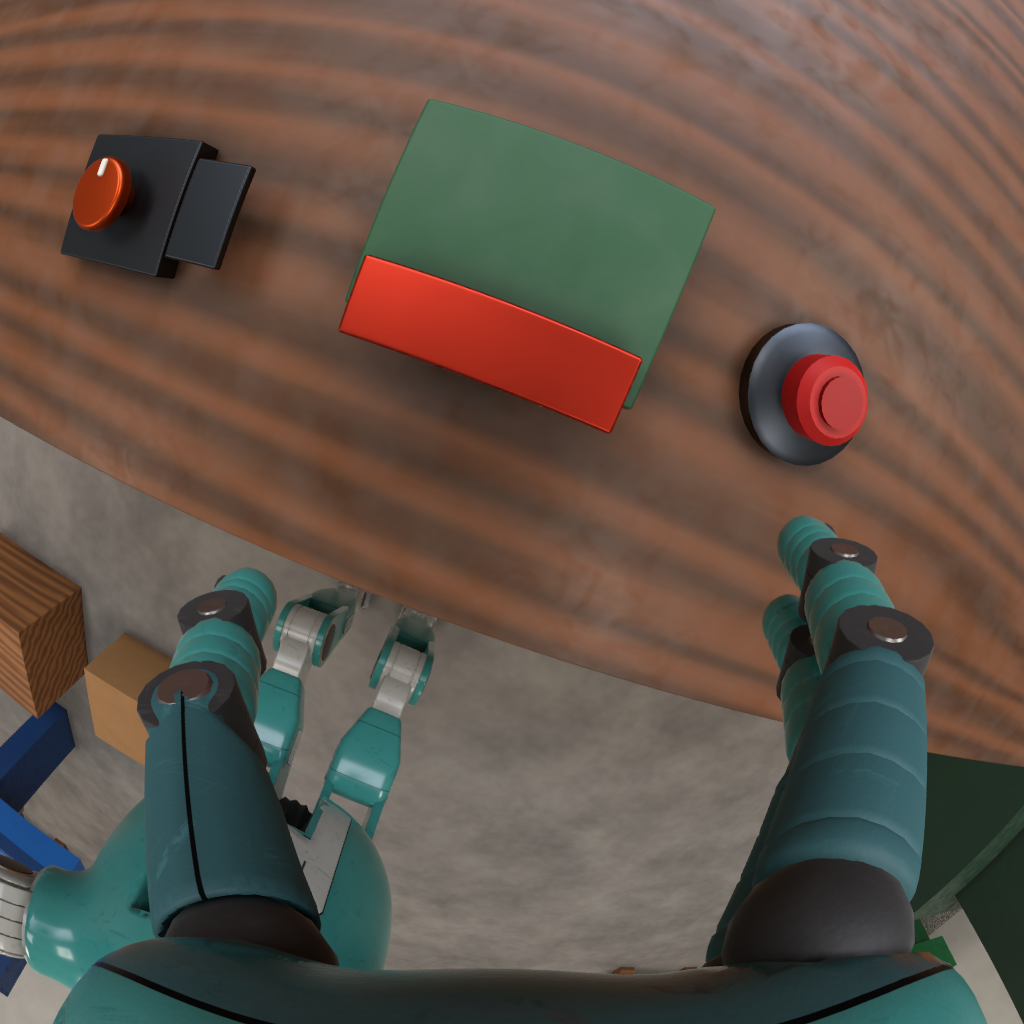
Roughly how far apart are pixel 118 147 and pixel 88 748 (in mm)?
2694

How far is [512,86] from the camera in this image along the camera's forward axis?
0.247m

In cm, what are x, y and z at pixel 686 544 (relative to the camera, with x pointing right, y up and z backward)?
(12.1, -2.3, -34.3)

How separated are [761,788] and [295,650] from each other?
5.694ft

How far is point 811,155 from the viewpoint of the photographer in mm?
251

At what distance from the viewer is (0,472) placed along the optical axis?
125.9 cm

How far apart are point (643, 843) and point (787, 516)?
1919mm

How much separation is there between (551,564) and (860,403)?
9.02 inches

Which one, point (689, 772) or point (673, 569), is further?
point (689, 772)

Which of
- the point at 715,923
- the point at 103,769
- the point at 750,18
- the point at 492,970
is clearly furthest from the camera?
the point at 715,923

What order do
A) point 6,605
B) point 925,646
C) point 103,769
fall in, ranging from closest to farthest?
1. point 925,646
2. point 6,605
3. point 103,769

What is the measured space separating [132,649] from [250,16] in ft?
6.005

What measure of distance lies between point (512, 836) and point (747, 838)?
100.8 centimetres

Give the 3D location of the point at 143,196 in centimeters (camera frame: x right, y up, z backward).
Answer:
(-25.7, 22.0, -24.4)

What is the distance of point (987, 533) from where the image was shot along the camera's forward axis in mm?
335

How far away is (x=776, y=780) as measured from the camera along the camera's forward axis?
1.587 metres

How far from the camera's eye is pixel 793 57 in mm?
224

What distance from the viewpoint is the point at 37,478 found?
1.264 metres

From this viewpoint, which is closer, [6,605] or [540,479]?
[540,479]

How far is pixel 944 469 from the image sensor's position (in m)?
0.318

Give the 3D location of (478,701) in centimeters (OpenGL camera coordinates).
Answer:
(-10.0, -56.5, -145.9)

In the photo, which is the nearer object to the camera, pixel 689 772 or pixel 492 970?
pixel 492 970

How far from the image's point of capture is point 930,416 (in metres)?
0.305
